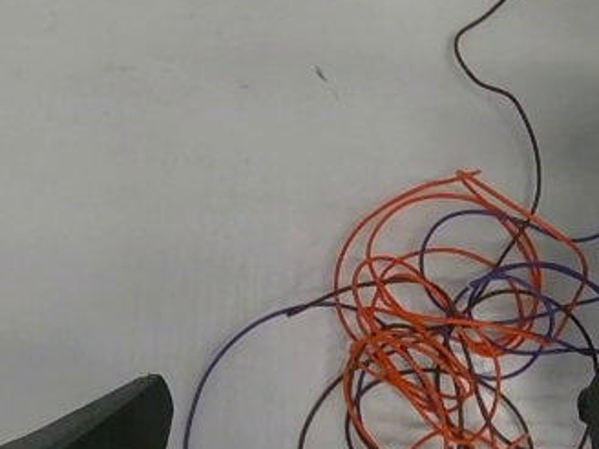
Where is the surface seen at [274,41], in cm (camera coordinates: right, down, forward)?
(-1.2, -7.9, 32.6)

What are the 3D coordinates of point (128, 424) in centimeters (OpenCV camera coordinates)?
(-3.1, 3.6, 12.7)

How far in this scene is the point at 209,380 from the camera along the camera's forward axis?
301mm

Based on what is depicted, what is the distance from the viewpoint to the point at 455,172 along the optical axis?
31.7 centimetres

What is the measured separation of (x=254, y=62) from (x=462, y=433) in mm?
185

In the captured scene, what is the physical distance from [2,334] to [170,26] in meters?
0.149

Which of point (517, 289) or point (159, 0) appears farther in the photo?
point (159, 0)

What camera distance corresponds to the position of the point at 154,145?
0.318 metres

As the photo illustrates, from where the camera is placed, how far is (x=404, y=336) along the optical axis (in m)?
0.303

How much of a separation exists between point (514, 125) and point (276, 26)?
114 mm

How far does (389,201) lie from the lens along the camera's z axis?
0.314 m

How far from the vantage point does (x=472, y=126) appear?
0.321 metres

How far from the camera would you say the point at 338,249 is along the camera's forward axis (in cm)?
31.1

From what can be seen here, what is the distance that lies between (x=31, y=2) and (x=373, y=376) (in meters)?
0.216

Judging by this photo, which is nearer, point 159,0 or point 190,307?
point 190,307

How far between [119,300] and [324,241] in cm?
8.9

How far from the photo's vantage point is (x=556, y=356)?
11.94 inches

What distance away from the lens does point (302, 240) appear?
1.022 feet

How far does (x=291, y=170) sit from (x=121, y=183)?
2.82 inches

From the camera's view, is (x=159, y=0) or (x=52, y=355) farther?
(x=159, y=0)

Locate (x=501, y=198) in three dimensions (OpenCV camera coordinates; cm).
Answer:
(8.8, -1.1, 31.5)
